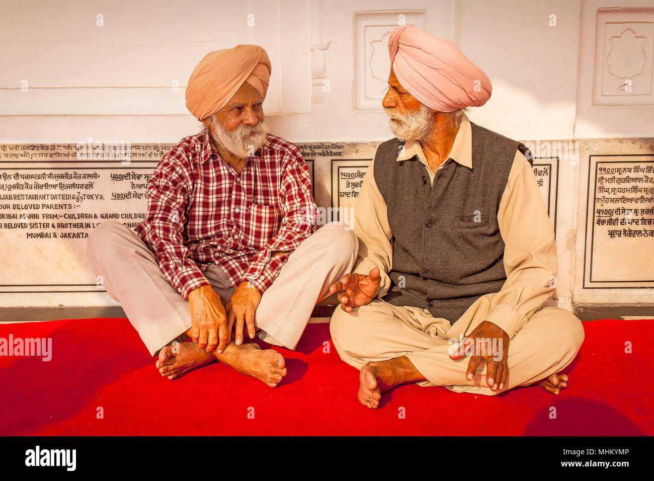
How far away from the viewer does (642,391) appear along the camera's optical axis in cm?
209

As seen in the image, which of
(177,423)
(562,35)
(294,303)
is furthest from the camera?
(562,35)

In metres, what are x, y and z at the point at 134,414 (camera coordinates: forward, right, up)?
(1.93, -0.79, -0.71)

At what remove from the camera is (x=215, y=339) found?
85.8 inches

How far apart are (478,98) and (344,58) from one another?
49.1 inches

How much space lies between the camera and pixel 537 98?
3213 mm

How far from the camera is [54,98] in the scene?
333 cm

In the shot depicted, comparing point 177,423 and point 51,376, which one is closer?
point 177,423

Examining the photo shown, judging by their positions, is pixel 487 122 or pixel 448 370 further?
pixel 487 122

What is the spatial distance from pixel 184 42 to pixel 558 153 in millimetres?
2693

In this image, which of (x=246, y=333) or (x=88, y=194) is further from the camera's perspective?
(x=88, y=194)

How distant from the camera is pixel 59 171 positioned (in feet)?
11.0

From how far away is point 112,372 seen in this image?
2.33 meters

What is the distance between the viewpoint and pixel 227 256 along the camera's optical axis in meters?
2.68

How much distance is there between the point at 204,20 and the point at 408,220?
210 cm

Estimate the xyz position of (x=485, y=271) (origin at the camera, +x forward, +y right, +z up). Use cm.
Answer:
(233, 78, -15)

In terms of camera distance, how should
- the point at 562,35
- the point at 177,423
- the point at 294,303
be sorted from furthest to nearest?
1. the point at 562,35
2. the point at 294,303
3. the point at 177,423

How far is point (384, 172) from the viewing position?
2457 millimetres

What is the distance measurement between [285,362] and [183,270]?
0.71 metres

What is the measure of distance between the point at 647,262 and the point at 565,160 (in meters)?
0.95

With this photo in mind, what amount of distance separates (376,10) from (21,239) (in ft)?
9.77

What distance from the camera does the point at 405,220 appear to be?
2.37 metres

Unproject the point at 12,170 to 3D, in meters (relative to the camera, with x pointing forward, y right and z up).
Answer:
(3.35, -2.24, 0.50)
